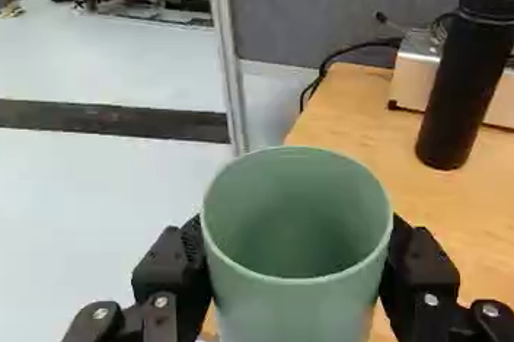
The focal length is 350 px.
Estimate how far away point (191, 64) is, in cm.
231.9
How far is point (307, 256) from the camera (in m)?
0.20
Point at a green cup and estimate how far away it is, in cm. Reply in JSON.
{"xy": [296, 220], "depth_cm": 18.6}
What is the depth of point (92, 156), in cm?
158.4
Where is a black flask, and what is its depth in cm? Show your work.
Location: (487, 21)
Edges: (447, 34), (506, 61)
Apparent size = sqrt((506 - 447)^2 + (61 - 34)^2) = 65 px
Real size: about 7.0 cm
Distance = focal length * real size / apparent size = 350 * 7.0 / 65 = 37.7 cm
